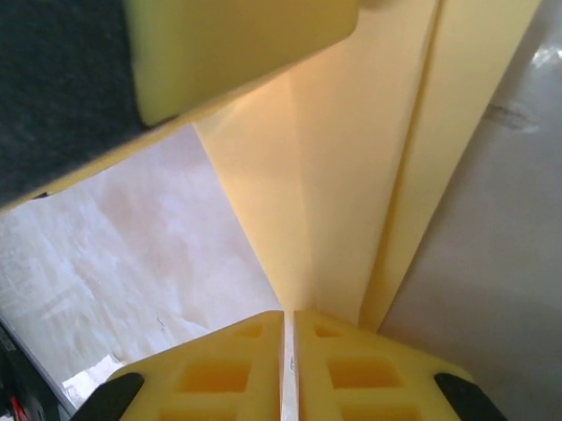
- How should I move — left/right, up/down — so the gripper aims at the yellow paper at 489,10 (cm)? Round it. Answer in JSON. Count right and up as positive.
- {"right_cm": 3, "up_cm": 7}
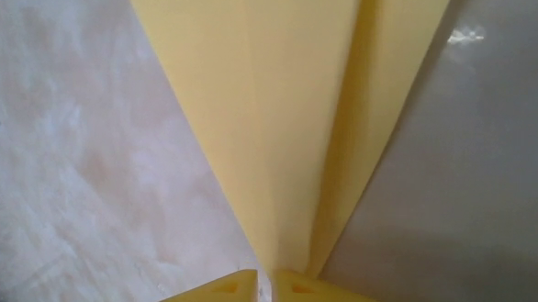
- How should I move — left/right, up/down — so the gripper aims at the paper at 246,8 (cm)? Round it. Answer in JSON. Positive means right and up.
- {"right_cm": 0, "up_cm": 7}
